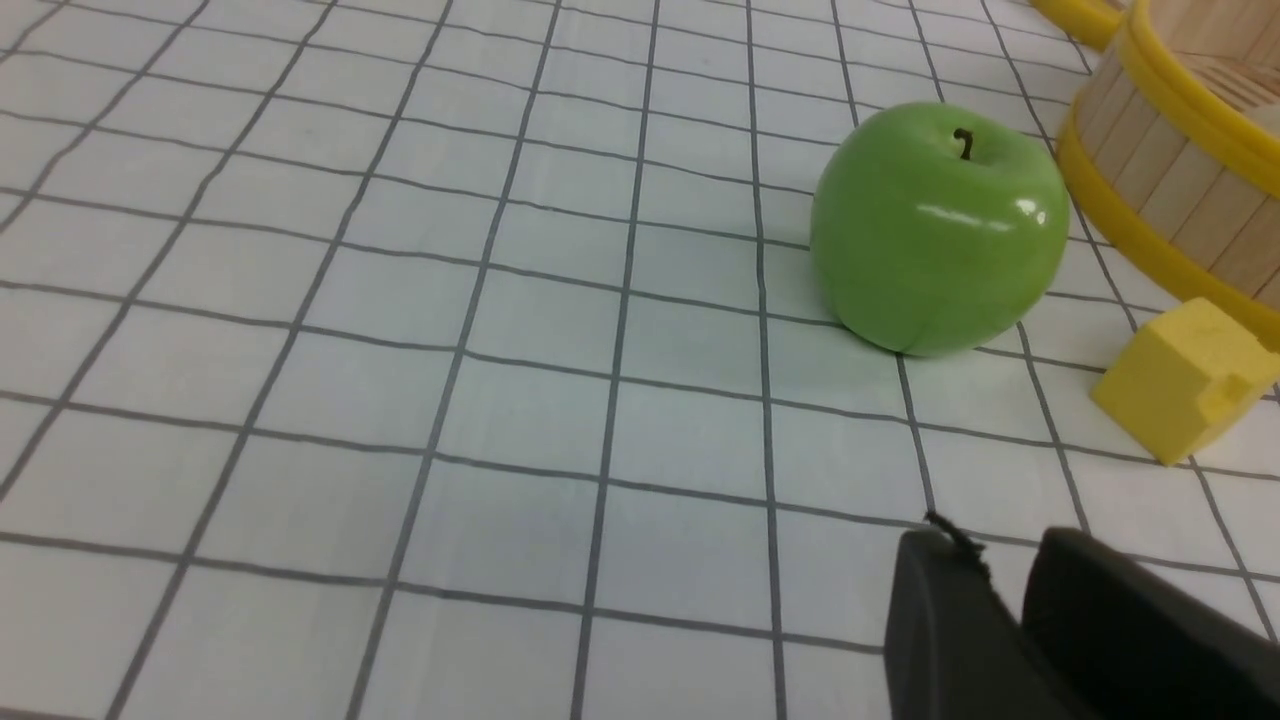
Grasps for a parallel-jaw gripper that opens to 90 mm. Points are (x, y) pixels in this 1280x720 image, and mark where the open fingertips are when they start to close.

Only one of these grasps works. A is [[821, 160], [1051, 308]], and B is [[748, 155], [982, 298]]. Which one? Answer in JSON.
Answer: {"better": "A", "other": "slips"}

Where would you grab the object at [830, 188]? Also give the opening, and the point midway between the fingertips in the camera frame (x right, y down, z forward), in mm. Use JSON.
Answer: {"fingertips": [[804, 177], [1070, 290]], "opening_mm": 90, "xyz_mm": [92, -45, 290]}

